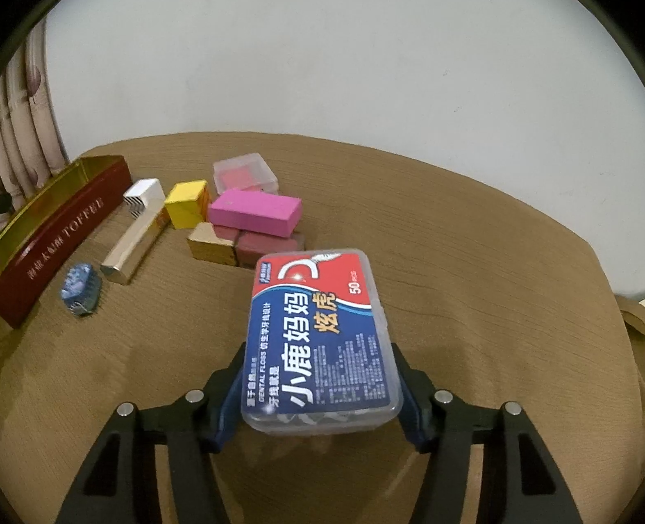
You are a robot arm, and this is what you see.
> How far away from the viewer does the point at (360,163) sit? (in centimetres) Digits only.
26.0
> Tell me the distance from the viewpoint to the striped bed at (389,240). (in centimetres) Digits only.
Not in the image
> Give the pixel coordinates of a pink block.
(255,211)
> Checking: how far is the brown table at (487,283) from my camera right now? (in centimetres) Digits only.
15.9
